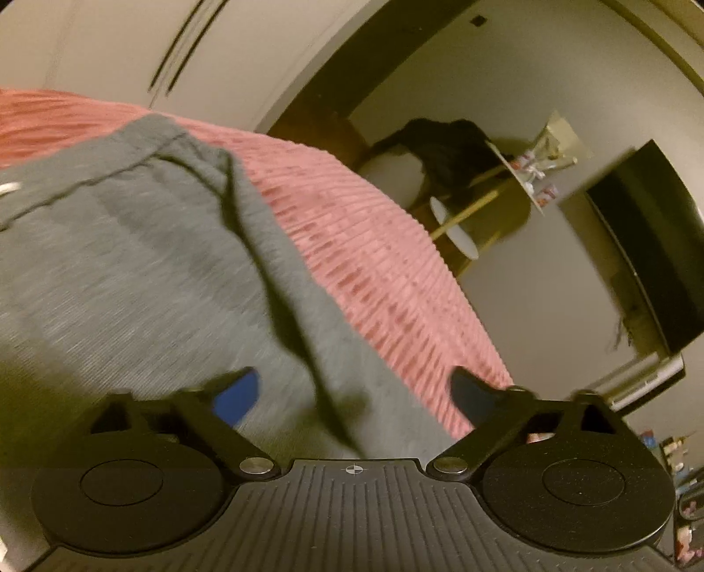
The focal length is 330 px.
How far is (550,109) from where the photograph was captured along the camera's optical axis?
4.534 ft

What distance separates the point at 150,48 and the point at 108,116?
73.9 centimetres

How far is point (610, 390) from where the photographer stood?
128.8cm

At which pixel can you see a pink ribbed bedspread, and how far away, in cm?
(379, 264), 40.0 cm

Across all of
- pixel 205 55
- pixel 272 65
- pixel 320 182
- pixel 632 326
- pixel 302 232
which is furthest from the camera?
pixel 632 326

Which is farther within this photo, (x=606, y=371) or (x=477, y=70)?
(x=477, y=70)

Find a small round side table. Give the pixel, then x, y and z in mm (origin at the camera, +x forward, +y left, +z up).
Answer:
(519, 181), at (1260, -729, 508)

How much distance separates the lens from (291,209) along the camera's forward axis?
34.0 cm

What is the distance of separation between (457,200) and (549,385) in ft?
3.71

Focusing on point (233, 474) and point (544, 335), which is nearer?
point (233, 474)

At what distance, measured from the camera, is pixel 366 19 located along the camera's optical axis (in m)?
0.87

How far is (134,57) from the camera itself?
610 mm

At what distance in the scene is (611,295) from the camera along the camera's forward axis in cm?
134.7

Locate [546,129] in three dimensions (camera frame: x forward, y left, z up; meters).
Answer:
(1.211, -0.903, 0.785)

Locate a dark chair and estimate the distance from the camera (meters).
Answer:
[445, 150], 1.506 meters

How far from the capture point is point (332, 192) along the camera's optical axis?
421 millimetres

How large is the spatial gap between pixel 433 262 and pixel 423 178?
1186mm

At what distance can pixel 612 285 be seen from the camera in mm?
1340

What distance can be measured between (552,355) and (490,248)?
0.69 m

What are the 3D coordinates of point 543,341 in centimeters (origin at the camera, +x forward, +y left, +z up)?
(158.7, -103.4, -24.0)
